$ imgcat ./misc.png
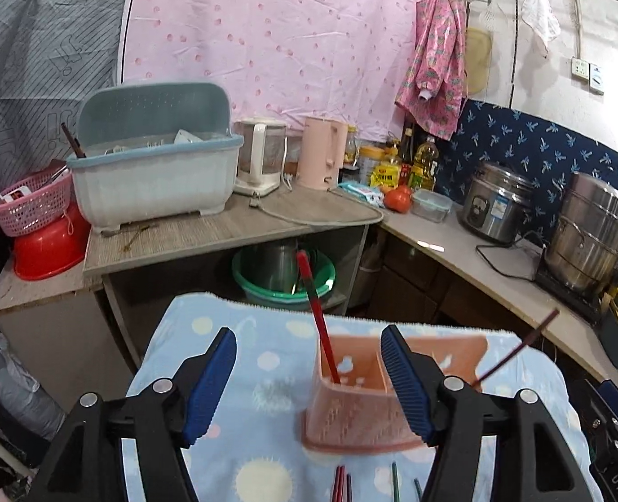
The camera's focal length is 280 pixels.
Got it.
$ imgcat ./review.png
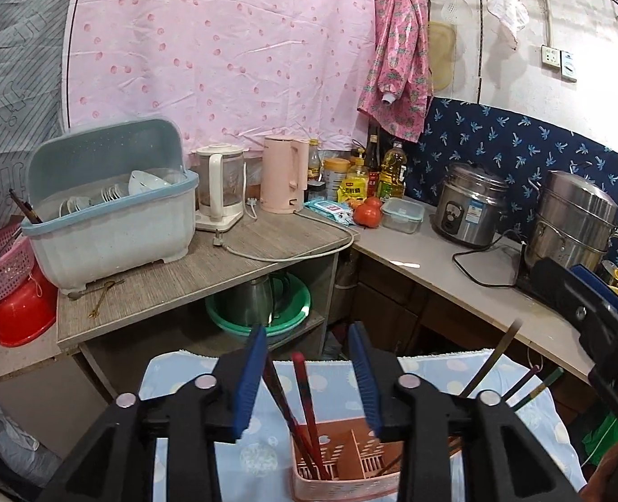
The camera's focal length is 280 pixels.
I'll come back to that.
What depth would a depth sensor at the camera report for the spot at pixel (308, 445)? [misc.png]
26.0 cm
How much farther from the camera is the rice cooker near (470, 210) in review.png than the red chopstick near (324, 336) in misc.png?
55.1 cm
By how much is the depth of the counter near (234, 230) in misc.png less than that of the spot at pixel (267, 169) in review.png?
26.0 cm
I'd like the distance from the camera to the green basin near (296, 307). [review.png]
88.1 cm
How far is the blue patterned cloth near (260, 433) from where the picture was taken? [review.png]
30.9 cm
